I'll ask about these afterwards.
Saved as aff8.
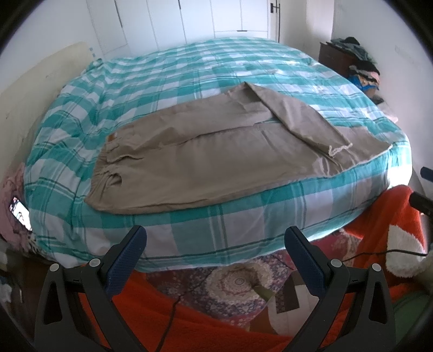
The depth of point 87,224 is 30 centimetres.
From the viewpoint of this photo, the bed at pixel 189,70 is 75 centimetres away.
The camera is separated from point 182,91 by 61 centimetres.
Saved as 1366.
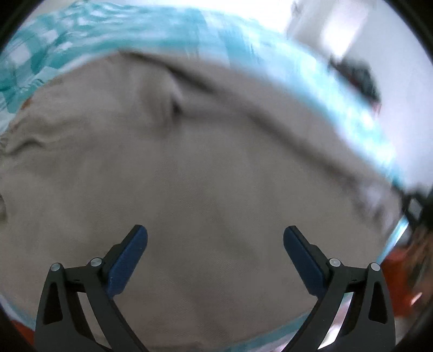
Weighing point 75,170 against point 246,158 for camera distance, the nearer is point 75,170.
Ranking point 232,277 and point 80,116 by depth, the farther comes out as point 80,116.
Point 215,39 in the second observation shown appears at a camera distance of 37 centimetres.
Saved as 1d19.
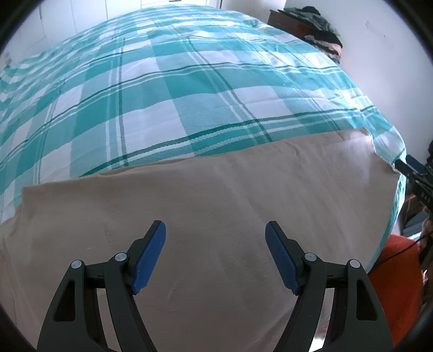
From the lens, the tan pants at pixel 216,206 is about 15 centimetres away.
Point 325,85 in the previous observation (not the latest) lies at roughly 47 centimetres from the camera.
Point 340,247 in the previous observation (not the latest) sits 15 centimetres from the camera.
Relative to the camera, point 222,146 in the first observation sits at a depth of 41 centimetres.
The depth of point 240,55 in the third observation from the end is 83 centimetres.
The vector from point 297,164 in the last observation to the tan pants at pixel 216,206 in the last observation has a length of 10 centimetres.
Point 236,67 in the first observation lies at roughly 71 centimetres from the camera.
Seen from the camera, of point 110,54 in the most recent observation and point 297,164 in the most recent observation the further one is point 110,54 in the most recent observation.
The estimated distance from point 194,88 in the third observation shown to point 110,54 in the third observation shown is 31 centimetres.
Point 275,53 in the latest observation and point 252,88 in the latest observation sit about 24 centimetres from each other.
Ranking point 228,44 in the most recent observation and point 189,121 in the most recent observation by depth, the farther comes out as point 228,44 in the most recent observation.
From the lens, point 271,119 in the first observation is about 45 centimetres away.
